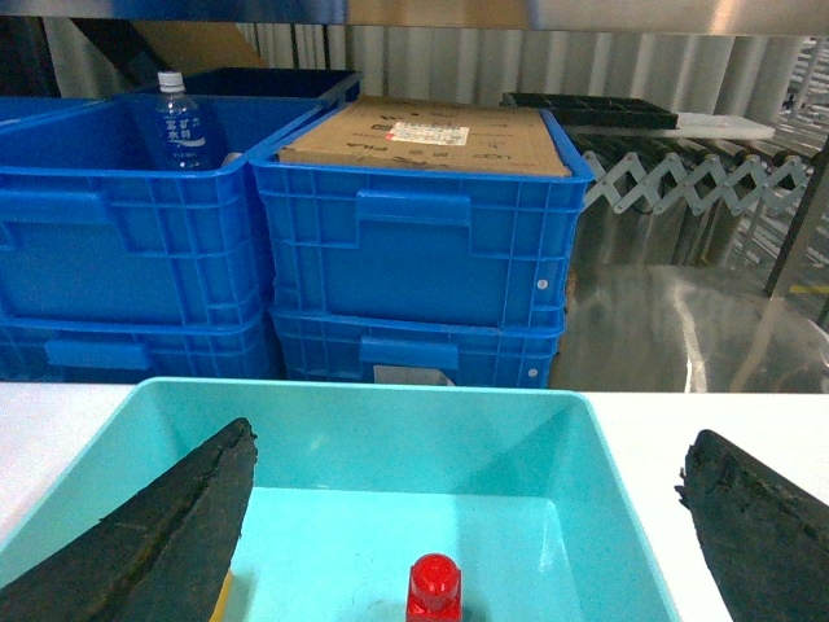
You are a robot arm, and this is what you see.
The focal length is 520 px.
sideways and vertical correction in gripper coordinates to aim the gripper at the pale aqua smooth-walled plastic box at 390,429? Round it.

Left 4 cm, then down 19 cm

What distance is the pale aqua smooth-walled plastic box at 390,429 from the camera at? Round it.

38 cm

